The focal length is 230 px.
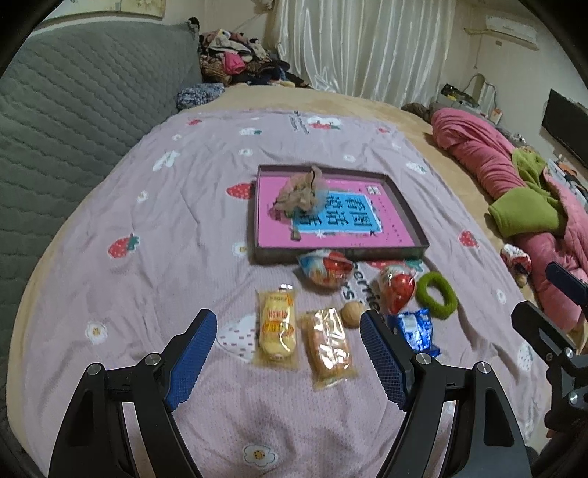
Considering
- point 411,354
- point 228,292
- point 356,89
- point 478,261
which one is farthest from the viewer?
point 356,89

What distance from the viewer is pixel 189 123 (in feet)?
2.163

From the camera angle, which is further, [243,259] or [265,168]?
[265,168]

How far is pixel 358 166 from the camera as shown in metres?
0.540

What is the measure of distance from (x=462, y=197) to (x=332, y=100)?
96.2 centimetres

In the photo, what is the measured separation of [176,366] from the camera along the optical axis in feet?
0.223

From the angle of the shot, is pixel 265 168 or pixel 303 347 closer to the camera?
pixel 303 347

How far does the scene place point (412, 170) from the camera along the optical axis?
0.580 meters

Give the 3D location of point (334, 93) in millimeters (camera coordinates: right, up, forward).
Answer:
(306, 1109, 1286)

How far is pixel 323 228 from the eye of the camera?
1.292 ft

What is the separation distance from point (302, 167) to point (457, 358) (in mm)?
469

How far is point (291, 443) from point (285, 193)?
380 millimetres

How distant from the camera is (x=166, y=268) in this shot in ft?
0.992

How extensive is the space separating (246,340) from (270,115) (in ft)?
2.588

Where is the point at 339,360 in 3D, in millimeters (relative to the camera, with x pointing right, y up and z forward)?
(54, -120, 228)

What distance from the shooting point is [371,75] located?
1930 millimetres

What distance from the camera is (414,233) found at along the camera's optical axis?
398 millimetres

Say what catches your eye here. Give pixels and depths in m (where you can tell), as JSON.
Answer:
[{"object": "walnut", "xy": [350, 313], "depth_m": 0.269}, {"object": "shallow pink box lid", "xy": [415, 227], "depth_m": 0.399}, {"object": "green hair ring", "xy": [438, 296]}, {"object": "blue packet", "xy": [415, 329], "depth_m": 0.249}, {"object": "beige scrunchie", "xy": [301, 192], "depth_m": 0.383}]
